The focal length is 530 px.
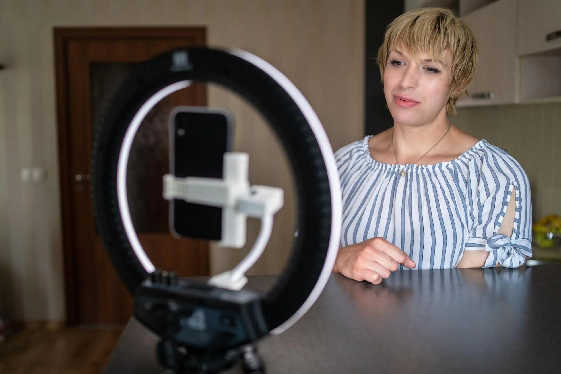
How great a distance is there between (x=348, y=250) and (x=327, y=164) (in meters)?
0.58

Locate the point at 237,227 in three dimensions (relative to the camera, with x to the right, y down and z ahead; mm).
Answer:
(-42, 40, 519)

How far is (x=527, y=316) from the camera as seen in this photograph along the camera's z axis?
2.48 feet

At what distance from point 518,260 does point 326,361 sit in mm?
643

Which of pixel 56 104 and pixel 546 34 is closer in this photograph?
pixel 546 34

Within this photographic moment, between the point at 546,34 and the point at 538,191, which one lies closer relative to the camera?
the point at 546,34

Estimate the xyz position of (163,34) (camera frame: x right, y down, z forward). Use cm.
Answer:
(-80, -104, 361)

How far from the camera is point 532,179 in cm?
261

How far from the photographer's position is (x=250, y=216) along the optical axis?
1.82 ft

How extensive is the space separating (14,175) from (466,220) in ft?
10.6

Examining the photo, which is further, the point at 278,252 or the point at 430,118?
the point at 278,252

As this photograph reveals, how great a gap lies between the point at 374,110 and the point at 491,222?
8.23 feet

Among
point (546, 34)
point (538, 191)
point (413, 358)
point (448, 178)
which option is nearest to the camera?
point (413, 358)

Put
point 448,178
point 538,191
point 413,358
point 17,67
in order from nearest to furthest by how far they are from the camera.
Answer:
point 413,358 < point 448,178 < point 538,191 < point 17,67

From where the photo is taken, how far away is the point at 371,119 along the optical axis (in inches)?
146

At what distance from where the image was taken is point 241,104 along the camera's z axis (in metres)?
3.77

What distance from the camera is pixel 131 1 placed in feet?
11.7

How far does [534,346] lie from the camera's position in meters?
0.66

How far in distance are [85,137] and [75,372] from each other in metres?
1.54

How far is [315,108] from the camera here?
377cm

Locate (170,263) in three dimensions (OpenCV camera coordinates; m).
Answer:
(-0.79, 0.55, 3.84)

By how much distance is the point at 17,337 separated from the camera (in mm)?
3595

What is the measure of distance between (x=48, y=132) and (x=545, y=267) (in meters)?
3.37
